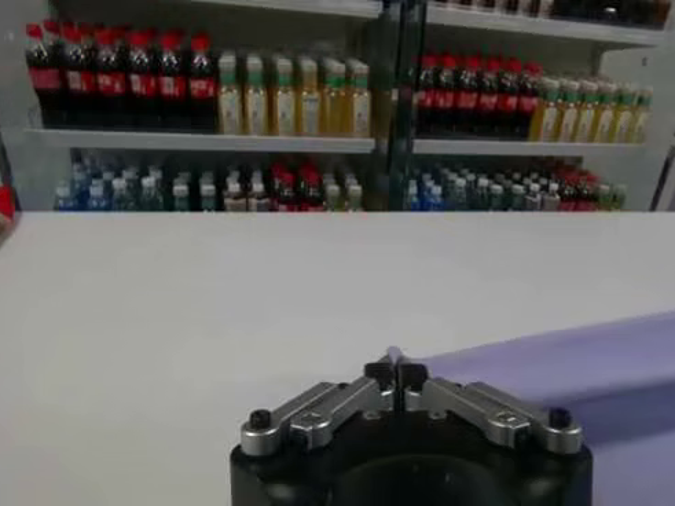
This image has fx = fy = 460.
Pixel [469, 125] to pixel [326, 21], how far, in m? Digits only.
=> 0.56
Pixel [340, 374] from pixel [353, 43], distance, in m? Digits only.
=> 1.40
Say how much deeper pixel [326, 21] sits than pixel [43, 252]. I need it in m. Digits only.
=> 1.02
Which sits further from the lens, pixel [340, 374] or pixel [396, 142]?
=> pixel [396, 142]
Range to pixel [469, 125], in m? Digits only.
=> 1.39
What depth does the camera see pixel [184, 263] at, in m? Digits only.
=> 0.42
